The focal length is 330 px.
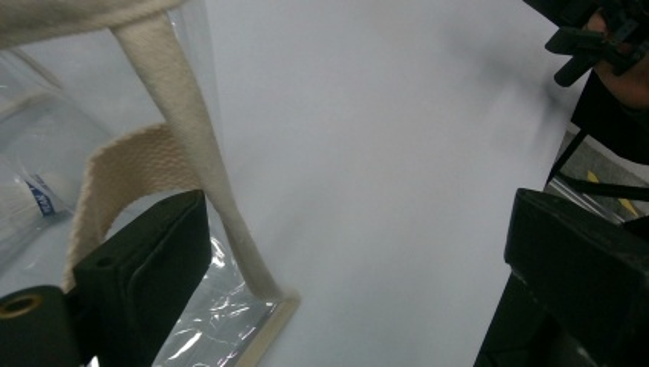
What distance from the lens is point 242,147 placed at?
0.909ft

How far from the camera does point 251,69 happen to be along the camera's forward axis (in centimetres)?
31.4

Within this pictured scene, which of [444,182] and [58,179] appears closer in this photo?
[58,179]

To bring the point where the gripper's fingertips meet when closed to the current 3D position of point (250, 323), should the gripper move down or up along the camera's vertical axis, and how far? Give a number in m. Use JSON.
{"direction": "down", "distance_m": 0.086}

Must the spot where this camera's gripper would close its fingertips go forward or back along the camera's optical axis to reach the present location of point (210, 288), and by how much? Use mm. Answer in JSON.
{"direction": "forward", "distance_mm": 105}

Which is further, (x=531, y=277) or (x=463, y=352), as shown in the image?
(x=463, y=352)

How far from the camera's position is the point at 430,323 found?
0.26 metres

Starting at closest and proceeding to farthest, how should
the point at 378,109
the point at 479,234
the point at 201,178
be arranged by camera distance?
1. the point at 201,178
2. the point at 479,234
3. the point at 378,109

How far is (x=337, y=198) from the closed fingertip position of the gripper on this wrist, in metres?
0.17

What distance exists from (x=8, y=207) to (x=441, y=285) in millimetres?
308

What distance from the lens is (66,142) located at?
0.778 feet

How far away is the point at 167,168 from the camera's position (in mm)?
80

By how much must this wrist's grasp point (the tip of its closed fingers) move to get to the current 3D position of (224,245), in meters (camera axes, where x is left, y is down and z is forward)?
(0.081, 0.036, 0.122)

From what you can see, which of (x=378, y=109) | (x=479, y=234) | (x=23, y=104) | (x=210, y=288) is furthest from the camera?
(x=378, y=109)

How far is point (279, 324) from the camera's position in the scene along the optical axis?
22.3cm

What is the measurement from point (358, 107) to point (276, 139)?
95mm

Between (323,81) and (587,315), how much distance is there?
0.986ft

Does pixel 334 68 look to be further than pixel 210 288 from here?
Yes

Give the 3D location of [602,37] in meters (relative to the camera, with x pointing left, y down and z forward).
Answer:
(-0.246, -0.130, 0.293)

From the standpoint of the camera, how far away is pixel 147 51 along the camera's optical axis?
6.3cm

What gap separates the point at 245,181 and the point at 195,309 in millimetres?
100

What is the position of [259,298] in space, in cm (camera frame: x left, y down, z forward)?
(4.5, 7.8, 22.5)

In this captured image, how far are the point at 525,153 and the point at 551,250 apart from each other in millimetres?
347

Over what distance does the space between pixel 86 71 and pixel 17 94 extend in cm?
4.8

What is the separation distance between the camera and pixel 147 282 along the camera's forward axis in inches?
2.43

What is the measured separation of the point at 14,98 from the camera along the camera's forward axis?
240mm

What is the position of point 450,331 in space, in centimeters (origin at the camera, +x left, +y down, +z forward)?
(-9.9, 11.6, 26.0)
